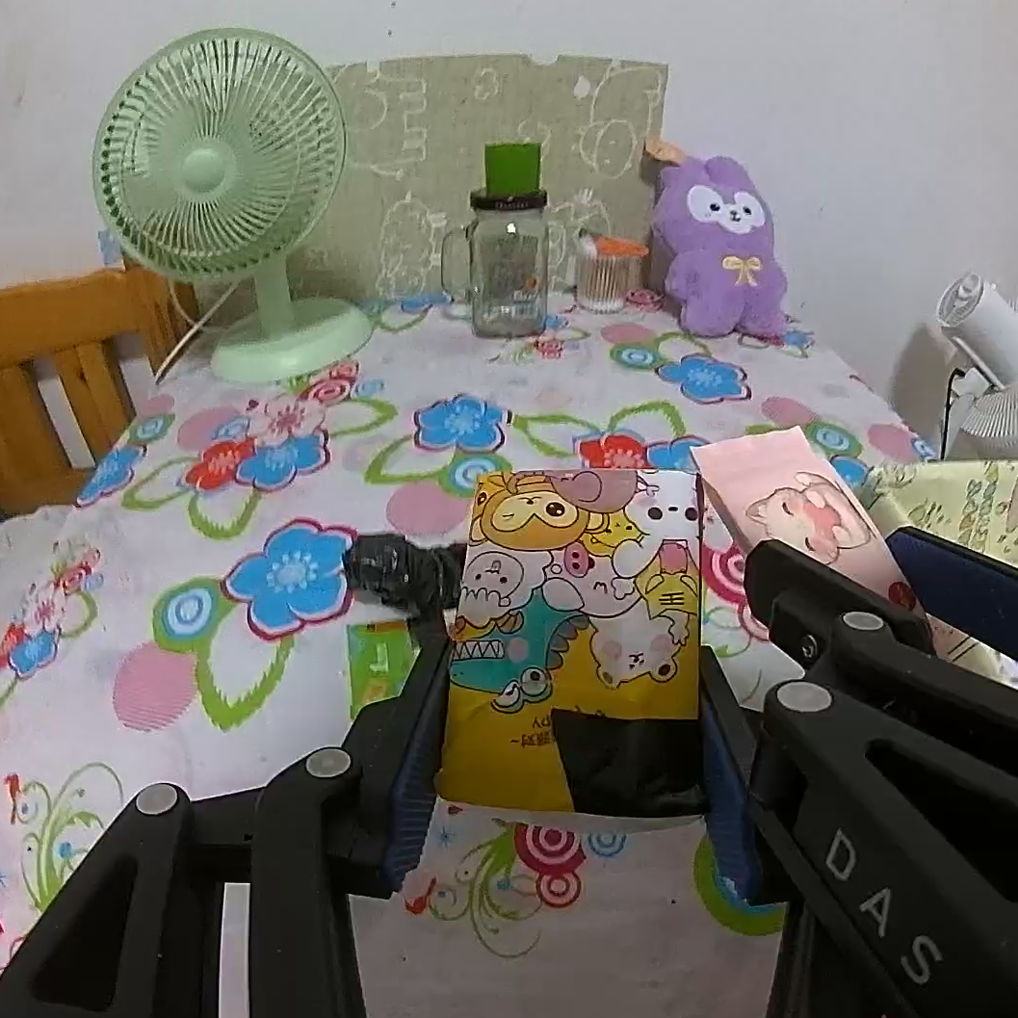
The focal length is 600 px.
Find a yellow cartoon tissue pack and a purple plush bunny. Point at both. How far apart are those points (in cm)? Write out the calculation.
Yellow cartoon tissue pack: at (571, 707), depth ≈ 9.6 cm
Purple plush bunny: at (727, 280), depth ≈ 55.0 cm
Difference in the image plane ≈ 30.1 cm
Depth difference = 55.0 − 9.6 = 45.4 cm
Total distance = √(difference in the image plane² + depth difference²) = √(30.1² + 45.4²) = 54.5 cm
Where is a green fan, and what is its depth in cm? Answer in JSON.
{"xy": [219, 154], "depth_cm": 32.0}
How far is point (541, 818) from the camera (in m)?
0.094
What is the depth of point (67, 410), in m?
0.602
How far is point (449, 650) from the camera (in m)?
0.107
